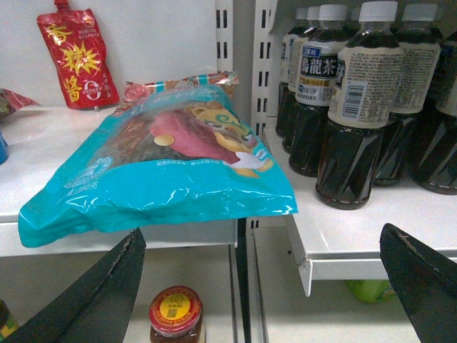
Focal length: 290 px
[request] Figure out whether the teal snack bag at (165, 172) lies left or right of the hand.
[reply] Left
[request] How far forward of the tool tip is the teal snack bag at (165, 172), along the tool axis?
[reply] Approx. 129 mm
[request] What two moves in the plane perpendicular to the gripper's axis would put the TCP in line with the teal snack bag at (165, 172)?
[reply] 66 mm left, 43 mm down
